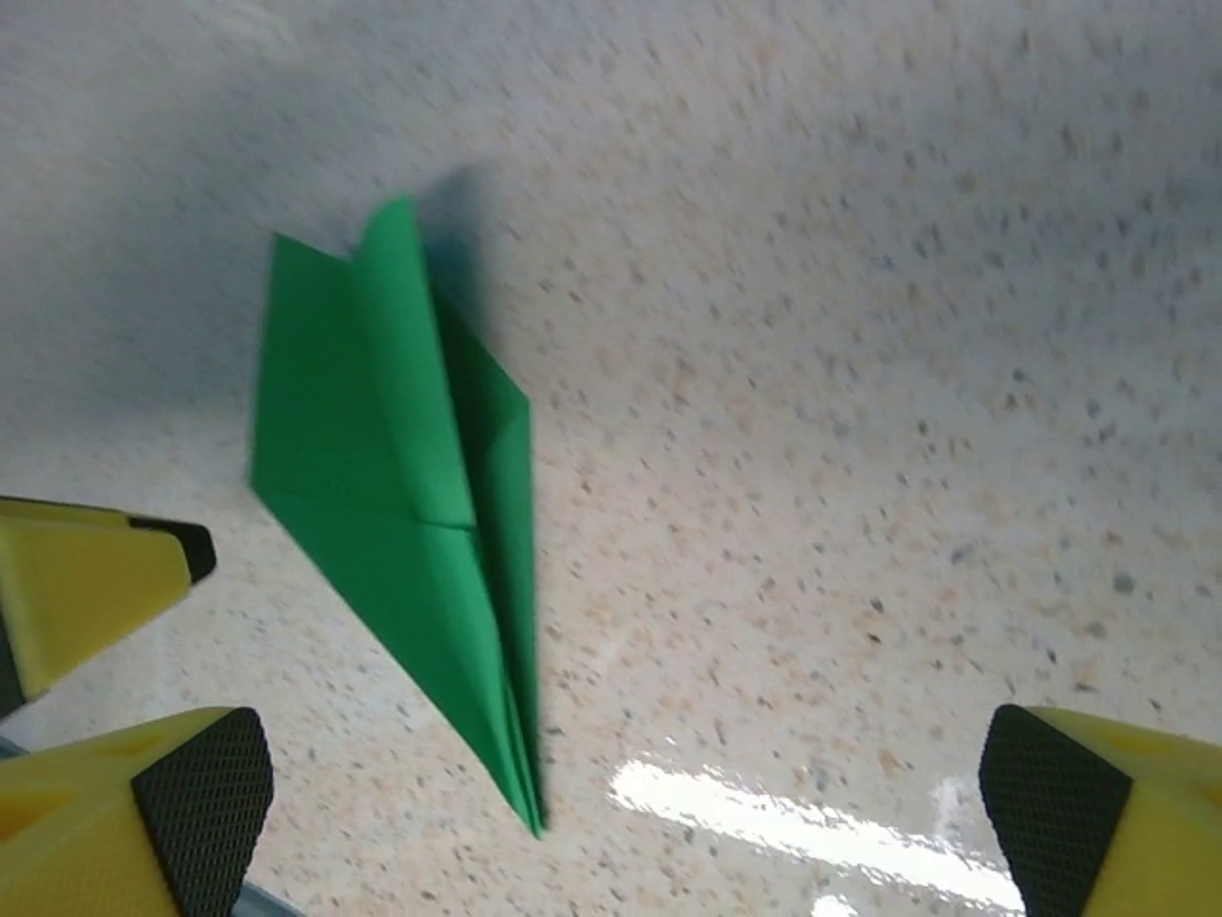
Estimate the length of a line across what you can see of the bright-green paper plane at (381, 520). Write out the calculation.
True size ≈ 7.0 cm
Edges: (282, 524), (531, 515)
Size in pixels = √((531 - 282)² + (524 - 515)²) = 249 px
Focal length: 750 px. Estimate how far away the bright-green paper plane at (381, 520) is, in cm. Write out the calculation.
Depth = focal length · true size / size in pixels = 750 · 7.0 / 249 = 21.1 cm
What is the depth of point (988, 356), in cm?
15.4
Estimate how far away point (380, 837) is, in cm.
26.3
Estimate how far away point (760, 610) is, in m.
0.182
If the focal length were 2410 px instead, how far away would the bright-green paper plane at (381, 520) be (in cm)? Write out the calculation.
Depth = focal length · true size / size in pixels = 2410 · 7.0 / 249 = 67.8 cm
